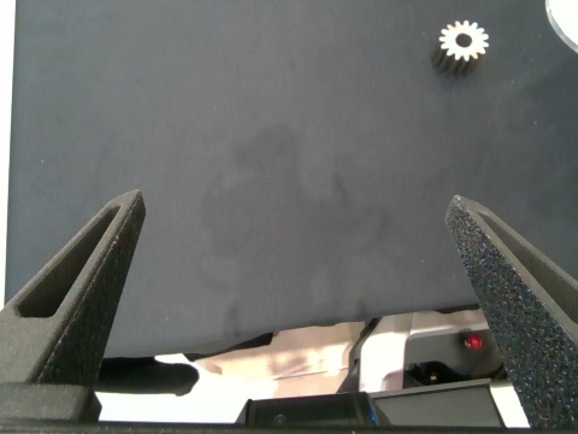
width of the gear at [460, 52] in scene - 3.9 centimetres
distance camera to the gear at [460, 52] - 34.8 centimetres
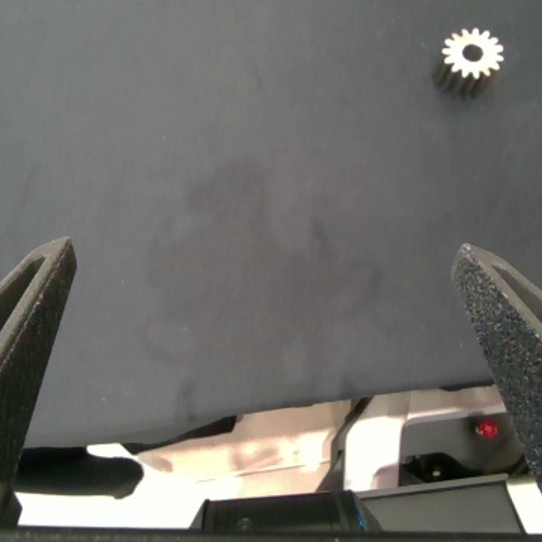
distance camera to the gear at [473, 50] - 35.9 centimetres
